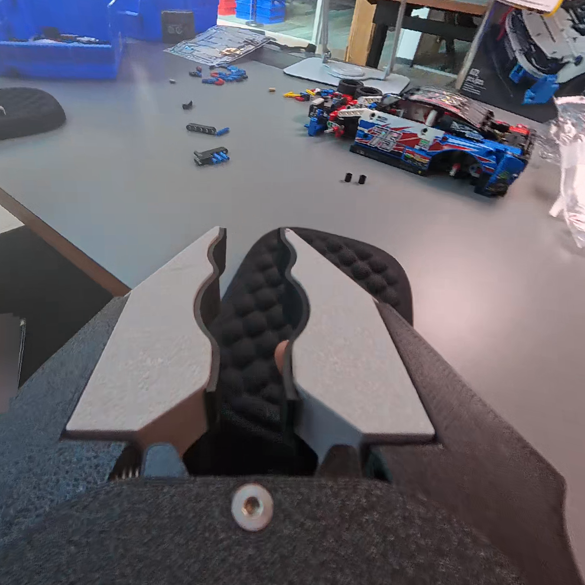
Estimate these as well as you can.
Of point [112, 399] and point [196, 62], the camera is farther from point [196, 62].
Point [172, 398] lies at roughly 68 millimetres from the camera.
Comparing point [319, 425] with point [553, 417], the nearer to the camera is point [319, 425].
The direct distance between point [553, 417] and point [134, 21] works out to 946 millimetres.
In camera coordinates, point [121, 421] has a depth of 64 millimetres.
